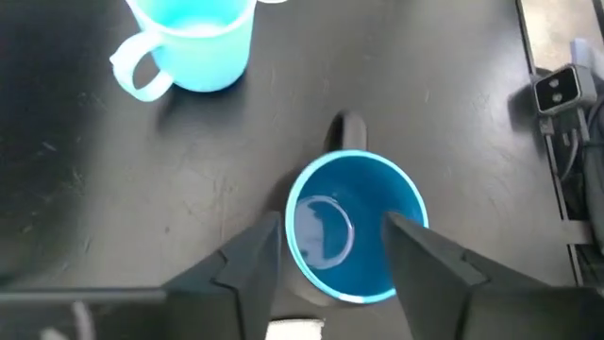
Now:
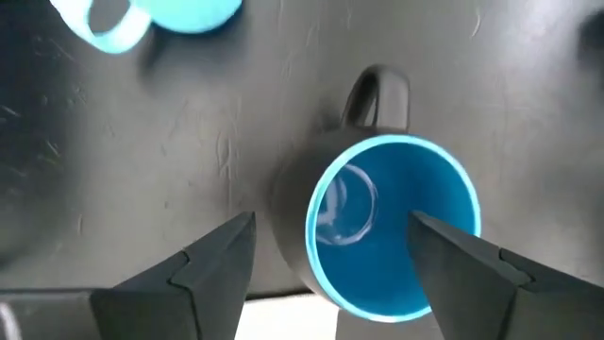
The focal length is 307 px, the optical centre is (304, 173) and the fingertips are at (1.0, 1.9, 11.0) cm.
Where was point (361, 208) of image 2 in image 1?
[341, 237]
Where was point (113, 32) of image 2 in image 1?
[144, 88]
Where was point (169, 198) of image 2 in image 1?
[169, 224]
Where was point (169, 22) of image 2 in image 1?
[186, 83]
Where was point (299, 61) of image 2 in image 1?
[286, 117]
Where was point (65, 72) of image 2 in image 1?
[99, 119]
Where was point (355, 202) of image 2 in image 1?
[335, 232]
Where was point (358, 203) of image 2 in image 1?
[337, 234]
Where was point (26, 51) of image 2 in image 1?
[72, 102]
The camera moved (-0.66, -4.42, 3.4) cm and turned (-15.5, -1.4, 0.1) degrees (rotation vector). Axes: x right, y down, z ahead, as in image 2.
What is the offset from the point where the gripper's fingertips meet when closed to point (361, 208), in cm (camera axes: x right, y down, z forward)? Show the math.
Same point in image 1: (341, 237)
Lens distortion: small
Without the rotation = (341, 237) rotated by (15.5, 1.4, -0.1) degrees = (348, 153)
Shift in y = 153 - 208 = -55 px
Pixels from centre = 153 - 173 = -20 px
Depth = (focal length · move down - pixels from centre · move ahead) / shift = (307 · (-4.42) - (-20) · 3.4) / (-55) = (-1356.94 - (-68)) / (-55) = -1288.94 / (-55) = 23.4 cm
Right of the camera = (x - centre x) · depth / focal length = (361 - 304) · 23.4 / 307 = 4.3 cm
Down from the camera = (y - centre y) · depth / focal length = (208 - 173) · 23.4 / 307 = 2.7 cm
Offset = (right, down, depth) - fingertips = (4.3, 2.7, 23.4) - (1.0, 1.9, 11.0) = (3.3, 0.8, 12.4) cm
Would closing now pinch that exact spot? no
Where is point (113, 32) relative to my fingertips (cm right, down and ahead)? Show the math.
Same point in image 1: (144, 88)
Lens distortion: small
Without the rotation = (144, 88) rotated by (15.5, 1.4, -0.1) degrees = (134, -9)
Shift in y = -9 - 32 = -41 px
Pixels from centre = -9 - 173 = -182 px
Depth = (focal length · move down - pixels from centre · move ahead) / shift = (307 · (-4.42) - (-182) · 3.4) / (-41) = (-1356.94 - (-618.8)) / (-41) = -738.14 / (-41) = 18.0 cm
Right of the camera ≈ -11.3 cm
Down from the camera ≈ -8.4 cm
Offset = (right, down, depth) - fingertips = (-11.3, -8.4, 18.0) - (1.0, 1.9, 11.0) = (-12.3, -10.3, 7.0) cm
Would closing now pinch that exact spot? no
